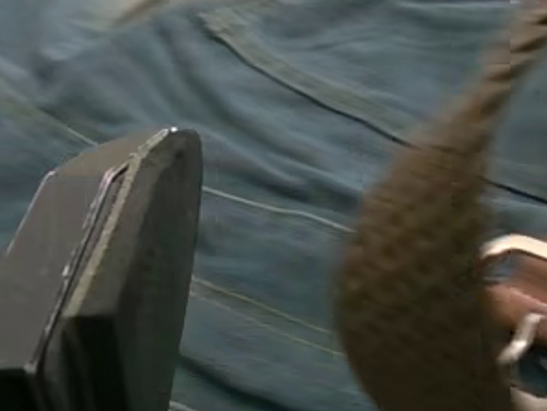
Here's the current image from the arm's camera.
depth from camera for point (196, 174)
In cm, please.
Looks like 9.1 centimeters.
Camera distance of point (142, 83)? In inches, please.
It's 12.9 inches away.
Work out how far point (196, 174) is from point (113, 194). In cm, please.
Straight line: 2.2 centimeters.
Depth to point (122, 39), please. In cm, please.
Roughly 36.0 centimeters from the viewpoint.
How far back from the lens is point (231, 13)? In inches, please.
Maybe 14.9 inches.
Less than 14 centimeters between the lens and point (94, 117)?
no
